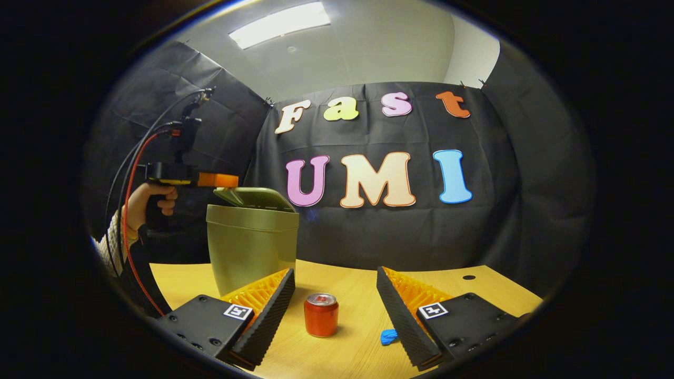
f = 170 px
Q: Tell me if the surface at [281, 143] is nearer to the camera than 0.51 metres.
A: No
Q: How far does the smooth light-wood table at [352, 287] lie from the point of view of this shot, in m?
A: 0.537
Q: Compute the depth difference, the surface at [249, 162] minus the surface at [304, 290]. Report lengths in m.
A: 0.649
